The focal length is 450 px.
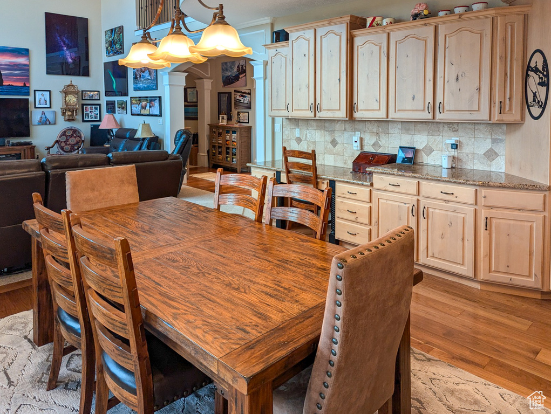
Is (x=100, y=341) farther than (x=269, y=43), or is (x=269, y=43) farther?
(x=269, y=43)

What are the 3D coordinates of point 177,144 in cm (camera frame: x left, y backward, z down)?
(156, -711, -99)

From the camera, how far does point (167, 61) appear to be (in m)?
2.82

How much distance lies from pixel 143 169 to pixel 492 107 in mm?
3799

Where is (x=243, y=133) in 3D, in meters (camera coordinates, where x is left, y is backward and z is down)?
(0.70, -9.74, -1.59)

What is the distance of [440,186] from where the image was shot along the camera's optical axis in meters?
3.65

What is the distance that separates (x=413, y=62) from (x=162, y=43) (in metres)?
2.42

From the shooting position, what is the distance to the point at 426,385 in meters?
2.33

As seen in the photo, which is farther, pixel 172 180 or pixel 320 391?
pixel 172 180

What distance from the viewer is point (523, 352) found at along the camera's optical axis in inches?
104

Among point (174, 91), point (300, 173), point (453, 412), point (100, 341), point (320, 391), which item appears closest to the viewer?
point (320, 391)

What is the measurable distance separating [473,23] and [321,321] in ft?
10.5

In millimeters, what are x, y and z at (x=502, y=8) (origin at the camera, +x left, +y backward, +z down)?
(-1731, -3428, -1519)

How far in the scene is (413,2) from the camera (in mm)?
4270

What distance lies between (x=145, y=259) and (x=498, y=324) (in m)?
2.36

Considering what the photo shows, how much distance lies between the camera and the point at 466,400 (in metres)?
2.21

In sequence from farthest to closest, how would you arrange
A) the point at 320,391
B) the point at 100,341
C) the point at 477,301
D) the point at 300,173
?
the point at 300,173
the point at 477,301
the point at 100,341
the point at 320,391

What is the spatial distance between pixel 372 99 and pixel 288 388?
3450 millimetres

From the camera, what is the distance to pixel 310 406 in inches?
53.6

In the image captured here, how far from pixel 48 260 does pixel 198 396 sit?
3.25 feet

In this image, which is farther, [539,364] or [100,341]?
[539,364]

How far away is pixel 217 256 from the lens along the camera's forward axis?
201 centimetres

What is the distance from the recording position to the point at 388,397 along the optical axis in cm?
160
